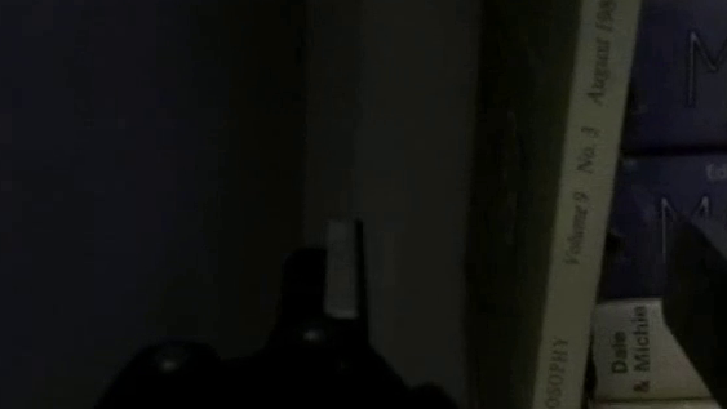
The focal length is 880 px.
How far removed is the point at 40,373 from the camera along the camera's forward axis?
5.10 inches

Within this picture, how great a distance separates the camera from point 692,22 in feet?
0.673

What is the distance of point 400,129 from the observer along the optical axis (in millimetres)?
380

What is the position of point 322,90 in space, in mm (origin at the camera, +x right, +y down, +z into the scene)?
(-18, -49, 380)

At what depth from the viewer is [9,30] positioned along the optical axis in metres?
0.113

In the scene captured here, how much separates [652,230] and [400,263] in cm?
18.3

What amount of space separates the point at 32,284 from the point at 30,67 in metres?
0.031

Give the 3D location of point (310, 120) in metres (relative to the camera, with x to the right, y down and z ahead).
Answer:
(-0.023, -0.037, 0.385)

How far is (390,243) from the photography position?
0.394 meters

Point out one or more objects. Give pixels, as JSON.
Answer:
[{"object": "olive-tan book", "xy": [602, 83]}]

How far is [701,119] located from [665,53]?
1.9 cm

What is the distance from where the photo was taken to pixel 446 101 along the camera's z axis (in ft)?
1.226

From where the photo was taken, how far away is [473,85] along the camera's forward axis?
366 mm

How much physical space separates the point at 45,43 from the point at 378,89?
10.23 inches

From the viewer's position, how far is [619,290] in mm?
229
